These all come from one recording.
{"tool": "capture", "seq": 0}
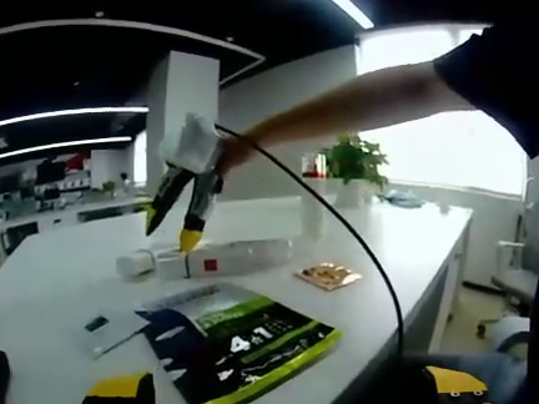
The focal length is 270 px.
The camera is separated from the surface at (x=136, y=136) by 505.6 cm.
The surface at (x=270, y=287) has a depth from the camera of 27.3 cm.
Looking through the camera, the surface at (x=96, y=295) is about 24.2 cm away.
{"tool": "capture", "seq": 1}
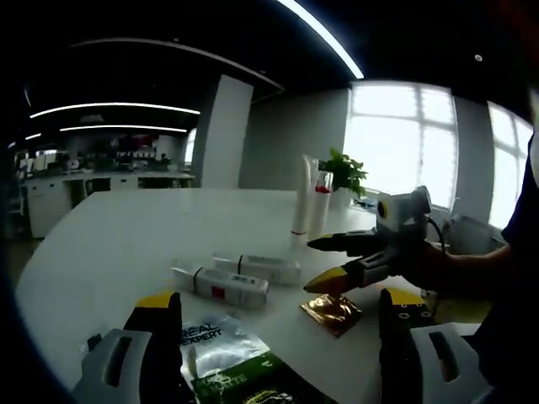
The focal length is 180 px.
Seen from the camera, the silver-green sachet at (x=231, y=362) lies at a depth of 9.9 cm.
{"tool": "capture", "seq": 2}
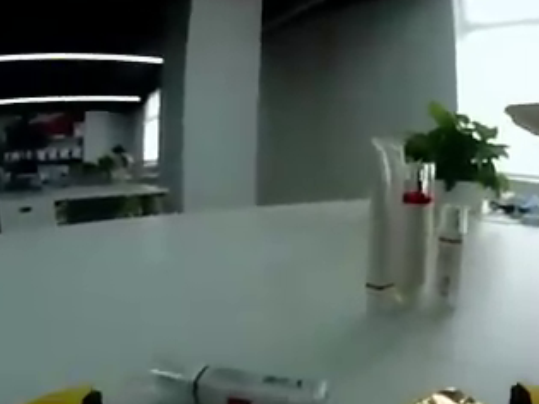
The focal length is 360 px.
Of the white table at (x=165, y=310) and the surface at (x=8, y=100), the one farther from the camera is the surface at (x=8, y=100).
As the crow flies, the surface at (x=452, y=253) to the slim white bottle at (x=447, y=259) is 0.8 cm.
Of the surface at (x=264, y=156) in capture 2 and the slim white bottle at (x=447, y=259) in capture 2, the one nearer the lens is the slim white bottle at (x=447, y=259) in capture 2.
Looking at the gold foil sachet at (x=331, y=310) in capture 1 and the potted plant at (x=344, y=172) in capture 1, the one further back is the potted plant.
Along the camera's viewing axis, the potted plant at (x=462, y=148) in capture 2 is 96.9 cm out.
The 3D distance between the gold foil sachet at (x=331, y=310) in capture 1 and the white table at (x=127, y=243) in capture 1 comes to 34.9 cm.
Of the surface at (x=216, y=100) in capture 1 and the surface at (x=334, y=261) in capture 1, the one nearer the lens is the surface at (x=334, y=261) in capture 1.
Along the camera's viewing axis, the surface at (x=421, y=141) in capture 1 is 166.4 cm out.
